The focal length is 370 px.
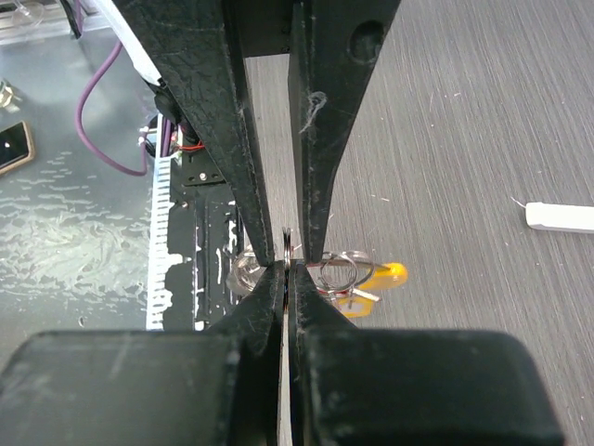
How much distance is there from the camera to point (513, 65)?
547 millimetres

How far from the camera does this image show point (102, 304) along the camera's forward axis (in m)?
0.499

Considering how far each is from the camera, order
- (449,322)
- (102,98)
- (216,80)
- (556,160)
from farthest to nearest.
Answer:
(102,98)
(556,160)
(449,322)
(216,80)

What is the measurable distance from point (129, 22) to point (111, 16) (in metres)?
0.376

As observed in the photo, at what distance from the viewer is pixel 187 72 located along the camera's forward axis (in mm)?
80

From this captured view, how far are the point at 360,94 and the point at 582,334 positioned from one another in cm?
48.6

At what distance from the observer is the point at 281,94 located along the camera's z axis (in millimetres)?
582

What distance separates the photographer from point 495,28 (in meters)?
0.574

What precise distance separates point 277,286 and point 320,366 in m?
0.077

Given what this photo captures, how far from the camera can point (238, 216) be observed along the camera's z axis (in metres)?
0.519

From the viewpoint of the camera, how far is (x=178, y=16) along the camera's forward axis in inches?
2.79

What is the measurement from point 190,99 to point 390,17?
1.88 inches

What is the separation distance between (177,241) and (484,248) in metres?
0.413

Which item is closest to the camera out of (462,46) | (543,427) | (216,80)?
(543,427)

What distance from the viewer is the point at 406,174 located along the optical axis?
510 millimetres

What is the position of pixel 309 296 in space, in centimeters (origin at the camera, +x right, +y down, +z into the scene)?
(0.5, 2.0, 10.3)

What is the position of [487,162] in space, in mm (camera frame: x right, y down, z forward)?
(271, -90, 502)

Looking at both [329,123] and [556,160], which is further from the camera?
[556,160]

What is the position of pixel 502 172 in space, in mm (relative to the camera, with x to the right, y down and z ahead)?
(288, -75, 494)

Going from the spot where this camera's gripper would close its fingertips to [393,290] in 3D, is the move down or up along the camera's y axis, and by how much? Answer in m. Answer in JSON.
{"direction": "down", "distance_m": 0.062}

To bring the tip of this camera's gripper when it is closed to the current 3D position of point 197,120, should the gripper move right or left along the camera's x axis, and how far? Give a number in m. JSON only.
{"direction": "left", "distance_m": 0.021}

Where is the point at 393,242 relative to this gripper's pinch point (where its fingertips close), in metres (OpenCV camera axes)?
(0.137, 0.003, 0.331)

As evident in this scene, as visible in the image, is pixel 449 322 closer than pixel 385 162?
Yes

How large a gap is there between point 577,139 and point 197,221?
0.542 m

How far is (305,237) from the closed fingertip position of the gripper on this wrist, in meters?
0.030

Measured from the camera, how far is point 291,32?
0.371 feet

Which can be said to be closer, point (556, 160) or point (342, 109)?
point (342, 109)
